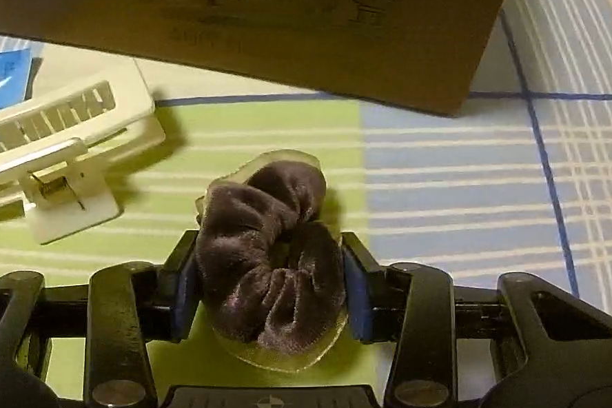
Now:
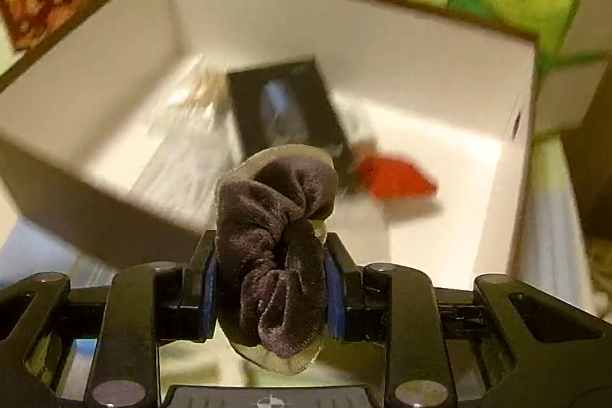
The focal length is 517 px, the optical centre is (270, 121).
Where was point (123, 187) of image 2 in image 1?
out of view
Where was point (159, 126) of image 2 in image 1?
out of view
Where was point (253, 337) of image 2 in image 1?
on the gripper
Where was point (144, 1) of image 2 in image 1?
out of view
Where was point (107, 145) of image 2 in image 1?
out of view
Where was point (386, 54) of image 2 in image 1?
out of view
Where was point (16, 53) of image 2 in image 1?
out of view
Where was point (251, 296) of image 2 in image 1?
on the gripper
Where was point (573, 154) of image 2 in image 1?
out of view
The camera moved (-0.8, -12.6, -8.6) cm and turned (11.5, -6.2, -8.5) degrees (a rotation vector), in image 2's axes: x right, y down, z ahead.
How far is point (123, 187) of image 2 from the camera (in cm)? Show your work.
Match in image 1: out of view, so can't triangulate
Depth by eye ≈ 40.5 cm
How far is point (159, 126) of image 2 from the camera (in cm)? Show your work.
Match in image 1: out of view, so can't triangulate
Depth by eye ≈ 44.9 cm
